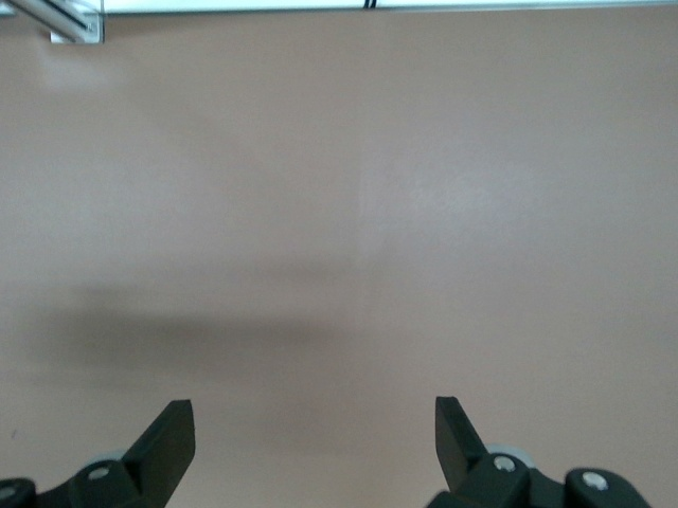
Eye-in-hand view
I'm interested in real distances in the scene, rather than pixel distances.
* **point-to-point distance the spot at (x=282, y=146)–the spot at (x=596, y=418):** 63 centimetres
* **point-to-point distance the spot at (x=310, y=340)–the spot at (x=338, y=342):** 4 centimetres
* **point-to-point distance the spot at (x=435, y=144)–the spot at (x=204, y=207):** 36 centimetres
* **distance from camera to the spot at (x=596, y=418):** 61 centimetres
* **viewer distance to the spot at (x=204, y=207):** 64 centimetres
